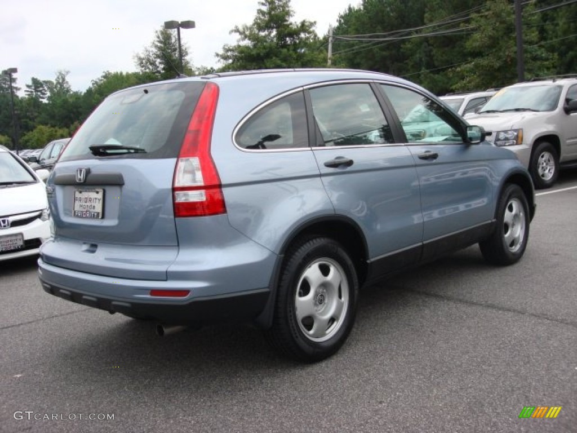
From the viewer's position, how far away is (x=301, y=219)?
10.7 ft

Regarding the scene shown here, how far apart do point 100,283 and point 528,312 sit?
9.65ft

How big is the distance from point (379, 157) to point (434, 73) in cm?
5263

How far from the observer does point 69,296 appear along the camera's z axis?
11.0 ft

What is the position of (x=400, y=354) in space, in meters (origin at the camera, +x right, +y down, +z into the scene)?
(0.69, 0.85, 3.52)

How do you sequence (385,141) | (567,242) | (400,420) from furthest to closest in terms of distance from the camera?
(567,242)
(385,141)
(400,420)

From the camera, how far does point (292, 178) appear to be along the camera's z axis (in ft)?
10.8

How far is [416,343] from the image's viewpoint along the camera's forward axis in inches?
145

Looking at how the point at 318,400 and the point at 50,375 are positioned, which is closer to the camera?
the point at 318,400

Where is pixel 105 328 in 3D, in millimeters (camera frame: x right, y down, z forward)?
(-1377, 847, 4340)

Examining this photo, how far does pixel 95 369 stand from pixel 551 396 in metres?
2.63

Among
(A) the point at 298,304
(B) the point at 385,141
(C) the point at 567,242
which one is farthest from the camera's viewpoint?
(C) the point at 567,242

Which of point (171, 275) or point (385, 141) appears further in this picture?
point (385, 141)

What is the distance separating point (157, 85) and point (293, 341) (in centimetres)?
175

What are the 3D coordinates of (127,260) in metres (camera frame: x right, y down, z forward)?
(-0.86, 0.24, 3.09)

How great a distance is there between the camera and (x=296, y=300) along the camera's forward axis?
3322 mm

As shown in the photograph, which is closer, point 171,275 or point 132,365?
point 171,275

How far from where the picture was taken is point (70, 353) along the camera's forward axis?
390 cm

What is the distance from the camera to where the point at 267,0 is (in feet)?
121

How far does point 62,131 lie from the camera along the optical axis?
2881 inches

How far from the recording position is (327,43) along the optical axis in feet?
154

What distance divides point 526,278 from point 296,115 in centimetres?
272

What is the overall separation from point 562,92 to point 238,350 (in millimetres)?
9651
